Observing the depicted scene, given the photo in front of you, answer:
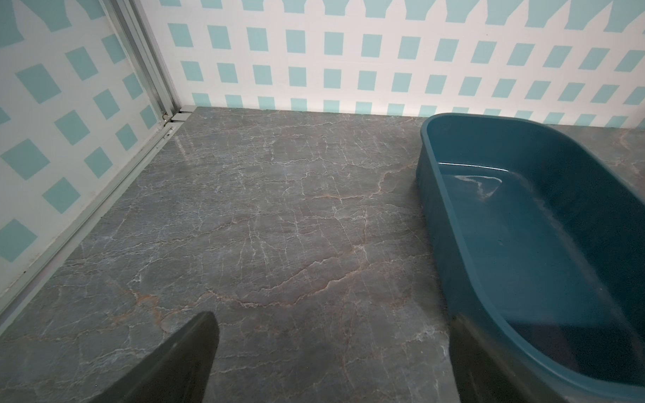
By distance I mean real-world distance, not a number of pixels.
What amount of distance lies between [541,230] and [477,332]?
9.26 inches

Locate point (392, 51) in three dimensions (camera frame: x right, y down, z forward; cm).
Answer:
(11.3, -22.7, 36.8)

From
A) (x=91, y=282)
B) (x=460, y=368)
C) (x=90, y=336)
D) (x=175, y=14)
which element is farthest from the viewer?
(x=175, y=14)

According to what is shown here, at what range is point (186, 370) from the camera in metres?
0.082

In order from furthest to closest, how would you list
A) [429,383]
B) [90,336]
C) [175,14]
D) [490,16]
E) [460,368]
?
[175,14] > [490,16] > [90,336] > [429,383] > [460,368]

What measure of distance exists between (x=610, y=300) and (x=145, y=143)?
606 millimetres

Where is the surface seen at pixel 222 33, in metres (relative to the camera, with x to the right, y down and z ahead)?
(-0.156, -0.246, 0.366)

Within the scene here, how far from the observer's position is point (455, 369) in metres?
0.093

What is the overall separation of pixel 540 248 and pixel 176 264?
1.116 feet

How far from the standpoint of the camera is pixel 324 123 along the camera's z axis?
14.77 inches

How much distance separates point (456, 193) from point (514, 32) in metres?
0.281

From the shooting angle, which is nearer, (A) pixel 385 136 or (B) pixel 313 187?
(B) pixel 313 187

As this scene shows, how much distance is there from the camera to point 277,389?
159 millimetres

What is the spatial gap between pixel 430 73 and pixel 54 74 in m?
0.506

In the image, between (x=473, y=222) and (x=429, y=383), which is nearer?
(x=429, y=383)

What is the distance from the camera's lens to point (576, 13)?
319 millimetres

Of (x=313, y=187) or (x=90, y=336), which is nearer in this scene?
(x=90, y=336)

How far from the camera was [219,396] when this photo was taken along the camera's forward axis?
0.515 feet

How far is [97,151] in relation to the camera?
33.0 cm

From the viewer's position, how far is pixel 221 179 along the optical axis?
0.947 ft

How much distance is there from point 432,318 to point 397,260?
0.166 ft

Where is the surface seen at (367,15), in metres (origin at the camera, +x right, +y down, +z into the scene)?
(0.067, -0.259, 0.339)

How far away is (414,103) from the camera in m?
0.422
